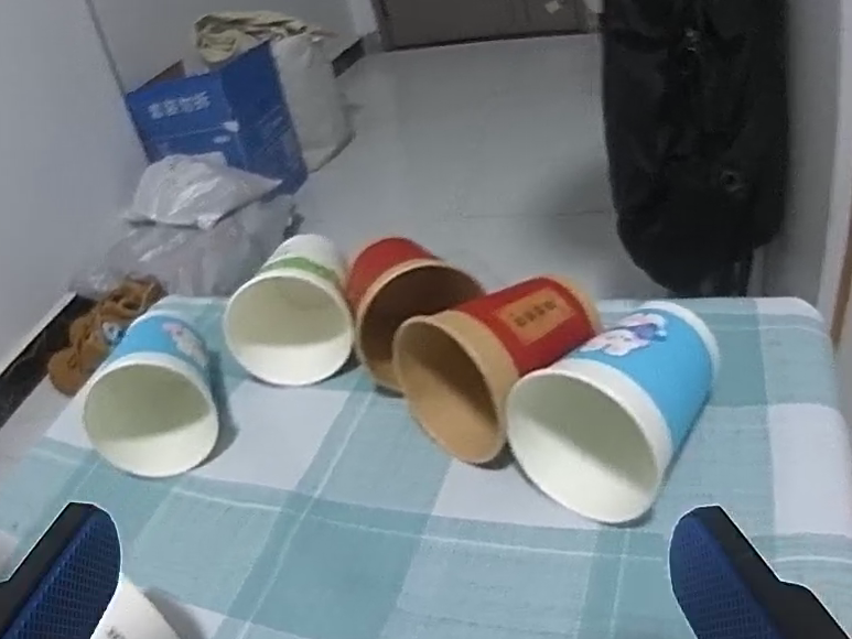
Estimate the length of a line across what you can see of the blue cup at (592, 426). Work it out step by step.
Physical size ≈ 9.7 cm
Edges: (553, 500), (660, 301)
Apparent size = √((660 − 553)² + (500 − 301)²) = 226 px
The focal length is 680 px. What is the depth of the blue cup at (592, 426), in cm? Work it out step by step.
Distance = focal length × physical size ÷ apparent size = 680 × 9.7 ÷ 226 = 29.2 cm
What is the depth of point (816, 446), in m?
0.256
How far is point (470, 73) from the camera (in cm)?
219.2
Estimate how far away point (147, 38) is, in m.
1.523
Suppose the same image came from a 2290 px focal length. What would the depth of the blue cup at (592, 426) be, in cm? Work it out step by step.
Distance = focal length × physical size ÷ apparent size = 2290 × 9.7 ÷ 226 = 98.3 cm
